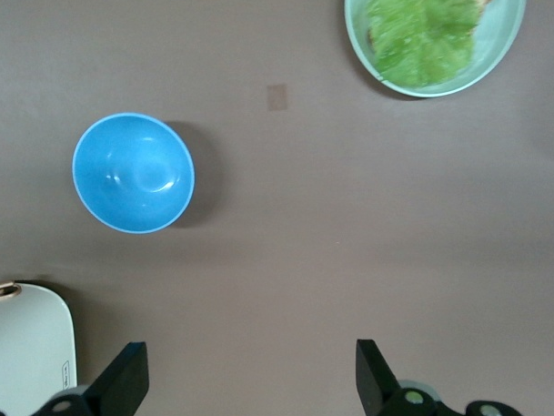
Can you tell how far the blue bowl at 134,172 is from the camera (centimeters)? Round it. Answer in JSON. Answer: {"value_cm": 44}
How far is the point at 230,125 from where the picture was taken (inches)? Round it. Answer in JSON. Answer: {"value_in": 17}
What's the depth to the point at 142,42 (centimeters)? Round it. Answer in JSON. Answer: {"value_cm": 41}
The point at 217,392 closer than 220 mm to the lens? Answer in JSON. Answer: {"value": false}
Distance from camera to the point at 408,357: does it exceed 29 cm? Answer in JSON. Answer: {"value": true}
